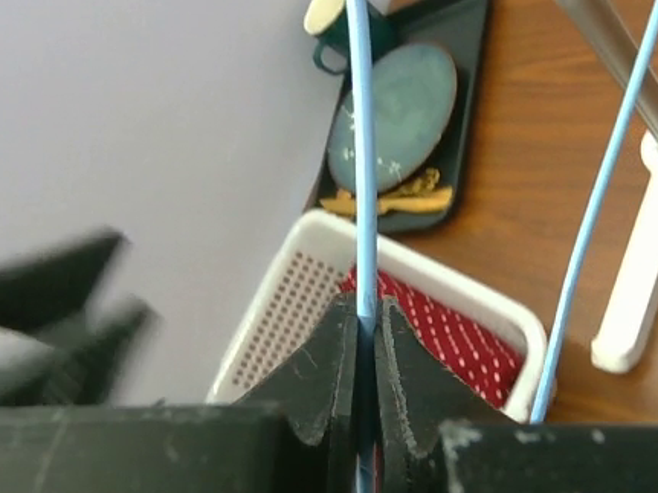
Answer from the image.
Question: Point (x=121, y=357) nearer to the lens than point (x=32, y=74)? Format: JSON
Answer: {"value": true}

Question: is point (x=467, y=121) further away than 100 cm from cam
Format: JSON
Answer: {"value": false}

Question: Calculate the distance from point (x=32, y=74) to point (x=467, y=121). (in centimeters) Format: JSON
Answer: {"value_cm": 47.2}

